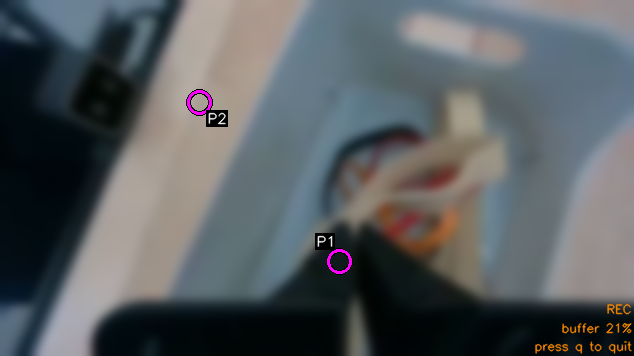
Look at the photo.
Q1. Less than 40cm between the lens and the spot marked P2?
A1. Yep.

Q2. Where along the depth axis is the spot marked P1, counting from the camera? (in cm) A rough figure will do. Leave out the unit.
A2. 8

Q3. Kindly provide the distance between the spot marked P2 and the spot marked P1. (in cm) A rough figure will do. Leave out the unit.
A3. 20

